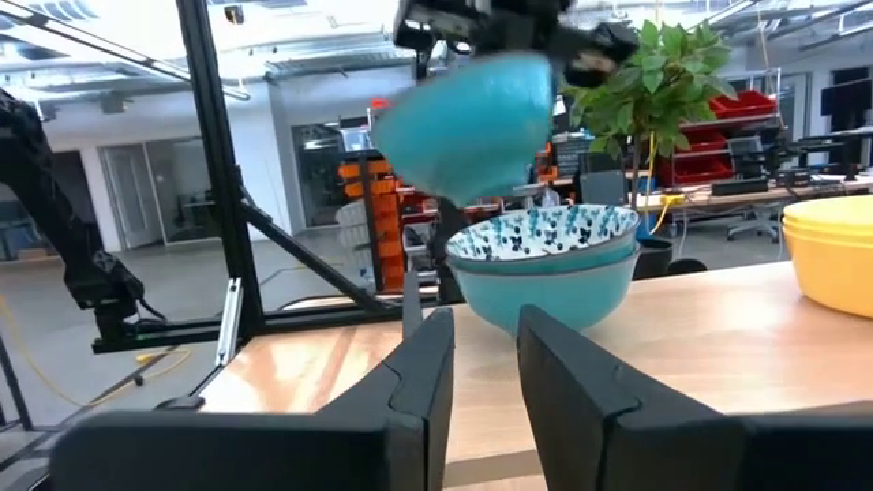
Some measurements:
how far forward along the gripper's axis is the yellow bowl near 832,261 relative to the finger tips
Something like 0.148 m.
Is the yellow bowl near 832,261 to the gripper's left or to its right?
Right, judging by the image.
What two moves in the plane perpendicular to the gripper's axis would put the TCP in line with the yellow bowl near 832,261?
It's 0.227 m right and 0.042 m down.
